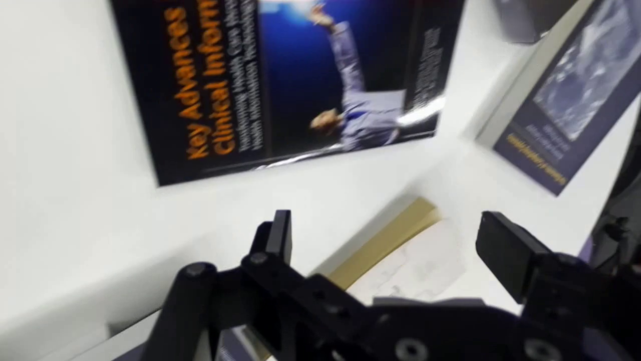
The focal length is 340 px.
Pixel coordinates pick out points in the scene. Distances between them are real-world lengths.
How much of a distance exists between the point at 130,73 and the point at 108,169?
0.065 meters

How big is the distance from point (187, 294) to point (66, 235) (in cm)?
17.2

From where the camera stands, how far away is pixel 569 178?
1.446ft

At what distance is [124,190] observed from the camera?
0.220 meters

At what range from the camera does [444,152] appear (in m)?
0.340

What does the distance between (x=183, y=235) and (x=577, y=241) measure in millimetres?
675

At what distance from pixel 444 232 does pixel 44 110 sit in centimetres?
34.1

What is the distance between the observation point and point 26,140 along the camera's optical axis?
0.602ft

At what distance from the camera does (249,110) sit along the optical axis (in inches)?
8.53

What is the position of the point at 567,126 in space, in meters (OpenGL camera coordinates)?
(0.280, 0.059, -0.381)

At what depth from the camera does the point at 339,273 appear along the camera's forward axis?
347 mm

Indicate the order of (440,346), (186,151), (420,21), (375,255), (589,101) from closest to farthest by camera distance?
(440,346) → (186,151) → (420,21) → (375,255) → (589,101)

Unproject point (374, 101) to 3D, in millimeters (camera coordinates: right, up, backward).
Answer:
(44, 59, -256)

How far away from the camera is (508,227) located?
135 millimetres

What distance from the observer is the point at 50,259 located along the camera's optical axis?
0.723 ft

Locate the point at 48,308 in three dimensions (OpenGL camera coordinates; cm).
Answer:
(-18.4, -8.9, -23.7)

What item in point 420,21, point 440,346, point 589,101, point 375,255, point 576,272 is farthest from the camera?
point 589,101

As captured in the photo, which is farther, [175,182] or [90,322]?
[90,322]

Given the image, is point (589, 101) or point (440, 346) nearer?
point (440, 346)

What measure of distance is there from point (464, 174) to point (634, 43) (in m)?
0.226

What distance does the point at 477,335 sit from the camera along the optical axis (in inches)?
3.07

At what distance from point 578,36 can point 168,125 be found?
1.193ft

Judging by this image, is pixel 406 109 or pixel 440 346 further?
pixel 406 109
